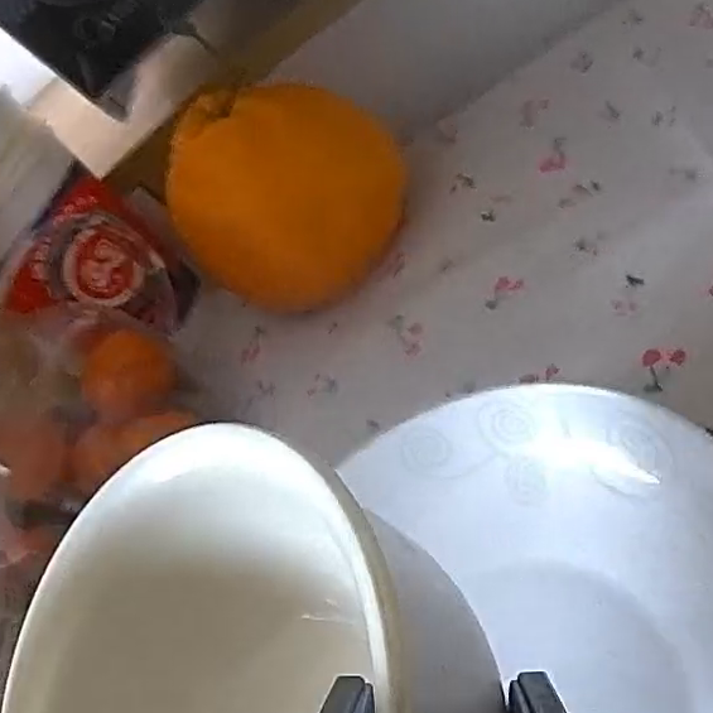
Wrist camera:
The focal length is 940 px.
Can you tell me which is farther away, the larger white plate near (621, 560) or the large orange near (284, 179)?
The large orange.
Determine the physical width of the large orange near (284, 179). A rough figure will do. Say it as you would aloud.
Nine centimetres.
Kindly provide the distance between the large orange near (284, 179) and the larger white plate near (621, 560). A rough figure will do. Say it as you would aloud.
Twenty centimetres.
